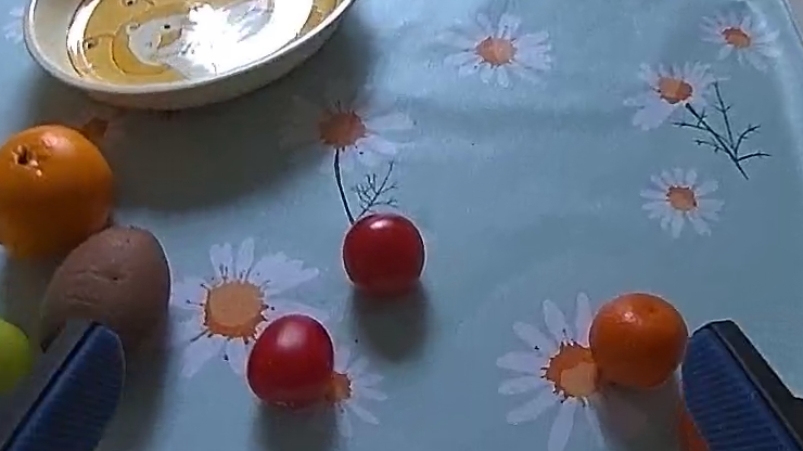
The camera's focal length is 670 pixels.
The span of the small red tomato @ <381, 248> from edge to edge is 3.0 cm.
